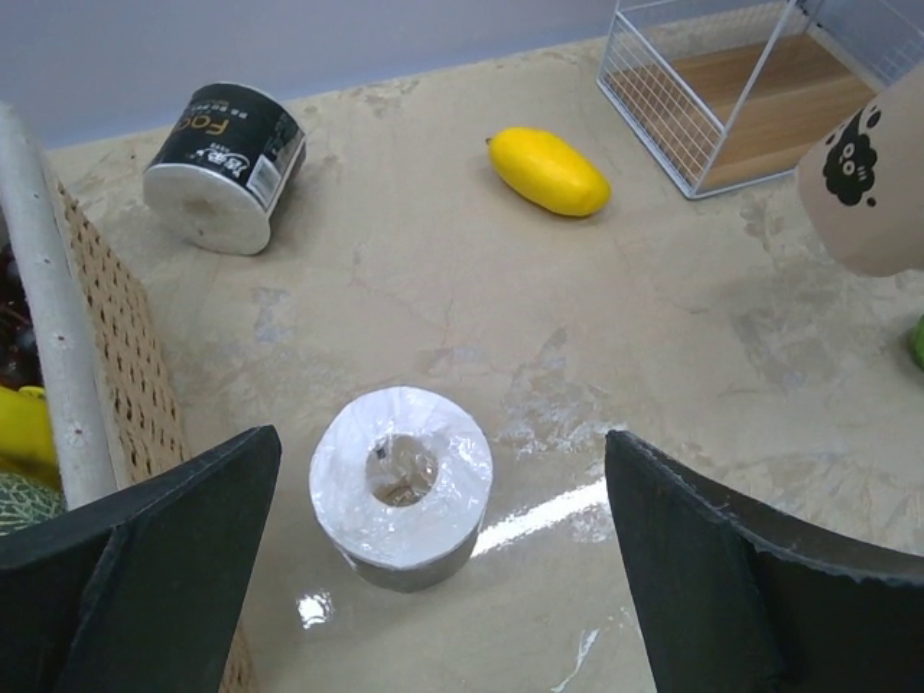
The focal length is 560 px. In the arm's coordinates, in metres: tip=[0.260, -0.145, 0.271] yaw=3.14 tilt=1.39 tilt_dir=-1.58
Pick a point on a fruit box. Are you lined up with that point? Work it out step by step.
Fruit box: at (126, 368)
Spot straight below the gripper: (441, 568)
Error right in the image ≈ -0.193 m
Error up in the image ≈ 0.112 m
Image right, in the arm's axes = (cos(yaw), sin(yaw)) = (cos(3.14), sin(3.14)) = (-1.000, 0.002)
Image up, in the arm's axes = (-sin(yaw), cos(yaw)) = (-0.002, -1.000)
Move = error right * image right + error up * image up = -0.193 * (-1.000, 0.002) + 0.112 * (-0.002, -1.000) = (0.193, -0.112) m
New position = tip + move = (0.260, -0.145) + (0.193, -0.112) = (0.453, -0.257) m
Length of the move = sqrt(0.193^2 + (-0.112)^2) = 0.223 m
Lined up (within 0.02 m)? 0.223 >= 0.02, so no
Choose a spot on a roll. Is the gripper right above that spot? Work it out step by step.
Roll: at (402, 468)
Spot straight below the gripper: (441, 568)
Error right in the image ≈ -0.022 m
Error up in the image ≈ 0.048 m
Image right, in the arm's axes = (cos(yaw), sin(yaw)) = (cos(3.14), sin(3.14)) = (-1.000, 0.002)
Image up, in the arm's axes = (-sin(yaw), cos(yaw)) = (-0.002, -1.000)
Move = error right * image right + error up * image up = -0.022 * (-1.000, 0.002) + 0.048 * (-0.002, -1.000) = (0.022, -0.048) m
New position = tip + move = (0.260, -0.145) + (0.022, -0.048) = (0.282, -0.193) m
Length of the move = sqrt(0.022^2 + (-0.048)^2) = 0.053 m
Lined up (within 0.02 m)? 0.053 >= 0.02, so no
